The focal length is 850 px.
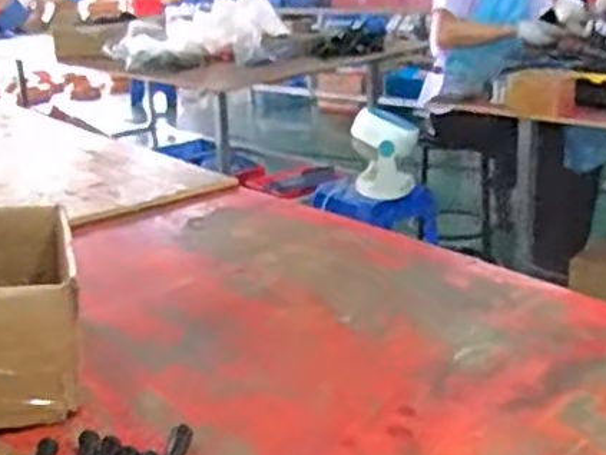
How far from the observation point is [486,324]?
1.242 metres

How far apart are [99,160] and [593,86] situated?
1544 millimetres

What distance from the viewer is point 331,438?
949 millimetres

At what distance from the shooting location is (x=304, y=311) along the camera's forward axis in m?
1.275

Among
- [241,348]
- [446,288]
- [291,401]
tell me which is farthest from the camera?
[446,288]

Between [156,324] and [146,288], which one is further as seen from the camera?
[146,288]

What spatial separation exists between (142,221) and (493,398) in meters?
0.974

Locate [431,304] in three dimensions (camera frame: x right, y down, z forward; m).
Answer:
(0.186, 0.112, 1.277)

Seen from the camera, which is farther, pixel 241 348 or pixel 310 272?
pixel 310 272

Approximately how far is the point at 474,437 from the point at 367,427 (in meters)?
0.115

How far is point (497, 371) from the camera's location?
109.5 centimetres

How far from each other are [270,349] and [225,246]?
0.423 metres

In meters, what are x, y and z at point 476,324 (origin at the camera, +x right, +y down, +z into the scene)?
(0.240, 0.135, 1.234)

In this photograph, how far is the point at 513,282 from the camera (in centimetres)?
138.4

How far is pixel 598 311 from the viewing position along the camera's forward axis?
1.323m

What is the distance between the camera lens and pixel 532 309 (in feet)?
4.261

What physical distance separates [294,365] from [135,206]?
0.886 m

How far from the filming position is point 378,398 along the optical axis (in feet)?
3.381

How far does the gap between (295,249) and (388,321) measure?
31.8 cm

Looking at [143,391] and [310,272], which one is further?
[310,272]

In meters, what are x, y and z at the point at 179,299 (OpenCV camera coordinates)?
(-0.194, 0.114, 1.333)

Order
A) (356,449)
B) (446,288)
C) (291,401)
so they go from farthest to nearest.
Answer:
(446,288), (291,401), (356,449)

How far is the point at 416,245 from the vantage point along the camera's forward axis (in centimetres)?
151.0
